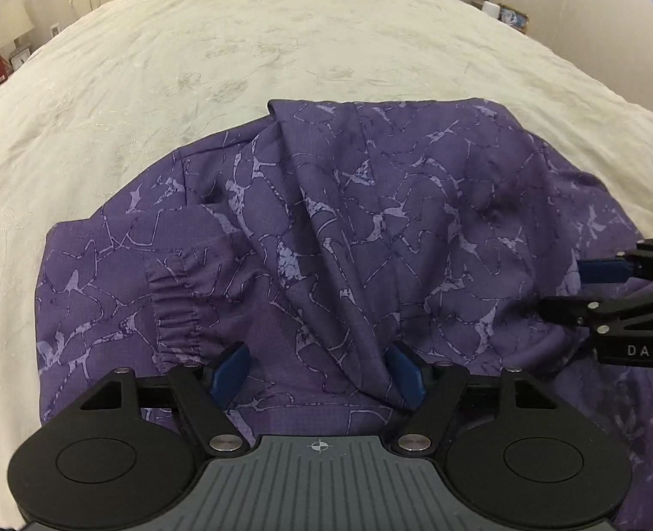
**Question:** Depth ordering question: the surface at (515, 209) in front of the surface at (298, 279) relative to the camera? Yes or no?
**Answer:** no

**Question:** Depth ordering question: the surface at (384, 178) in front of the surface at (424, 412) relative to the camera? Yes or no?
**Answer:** no

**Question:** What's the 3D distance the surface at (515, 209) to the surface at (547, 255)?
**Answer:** 1.7 inches

